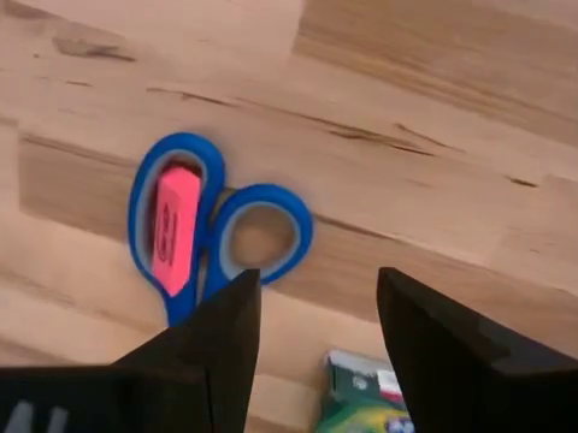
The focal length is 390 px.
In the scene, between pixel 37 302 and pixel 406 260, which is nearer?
pixel 406 260

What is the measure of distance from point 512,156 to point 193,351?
130mm

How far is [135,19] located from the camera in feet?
0.43

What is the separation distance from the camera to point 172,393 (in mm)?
43

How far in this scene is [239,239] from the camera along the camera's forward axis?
0.17 meters

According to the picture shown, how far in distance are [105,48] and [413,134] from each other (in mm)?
115

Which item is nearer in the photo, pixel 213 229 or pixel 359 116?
pixel 359 116

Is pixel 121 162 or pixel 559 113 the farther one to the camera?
pixel 121 162

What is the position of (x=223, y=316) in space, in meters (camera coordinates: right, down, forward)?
(-0.012, 0.019, 0.073)

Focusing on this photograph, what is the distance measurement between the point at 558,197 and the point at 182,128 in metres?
0.14

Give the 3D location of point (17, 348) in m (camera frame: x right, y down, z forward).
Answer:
(-0.152, 0.074, 0.214)

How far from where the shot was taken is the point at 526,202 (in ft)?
0.48

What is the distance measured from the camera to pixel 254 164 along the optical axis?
15.0 centimetres

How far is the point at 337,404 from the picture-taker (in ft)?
0.63

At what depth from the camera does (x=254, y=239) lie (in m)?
0.17

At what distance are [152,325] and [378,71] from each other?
156mm

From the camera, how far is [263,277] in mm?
168

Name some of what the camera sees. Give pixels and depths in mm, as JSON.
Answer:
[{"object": "small pink eraser", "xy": [177, 229], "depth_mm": 158}, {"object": "yellow-green crayon box", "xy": [358, 391], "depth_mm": 186}]
